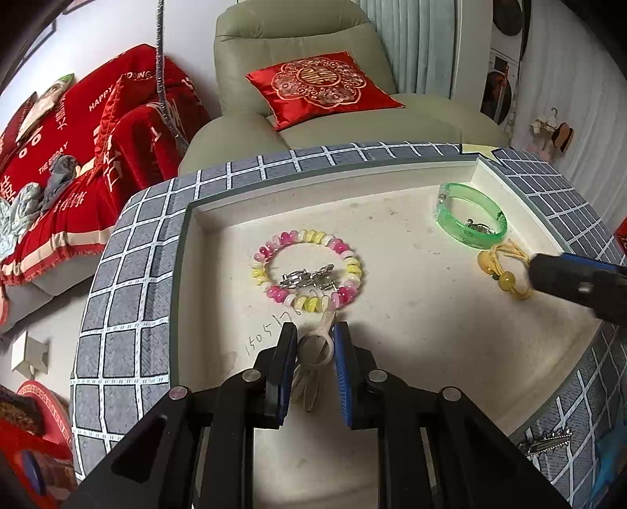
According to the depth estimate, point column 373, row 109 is 602 millimetres from the camera.
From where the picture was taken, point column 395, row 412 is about 60 millimetres away.
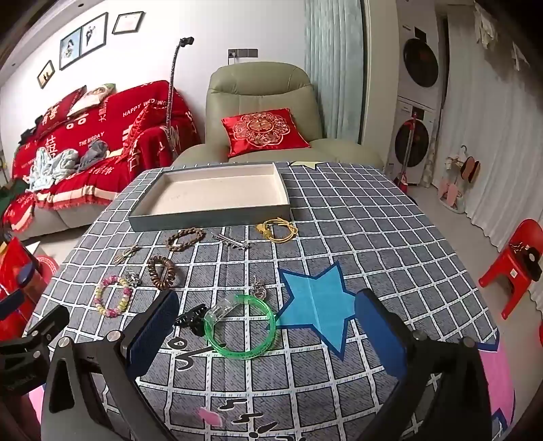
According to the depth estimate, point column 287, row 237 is 319 millimetres from the camera.
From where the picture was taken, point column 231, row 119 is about 1100 millimetres away.
